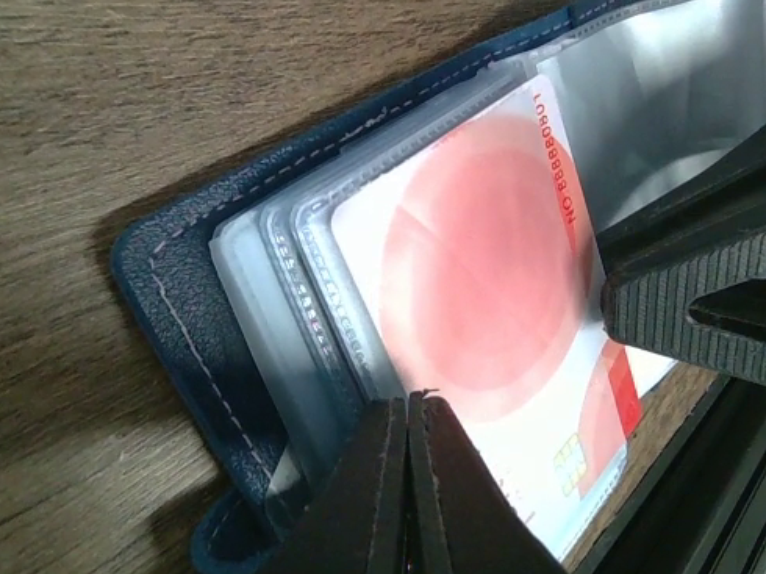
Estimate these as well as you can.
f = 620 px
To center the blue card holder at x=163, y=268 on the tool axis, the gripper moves 3cm to the left and 3cm up.
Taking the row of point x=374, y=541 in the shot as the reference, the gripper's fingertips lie above it.
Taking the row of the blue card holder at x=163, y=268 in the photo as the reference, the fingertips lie below it.
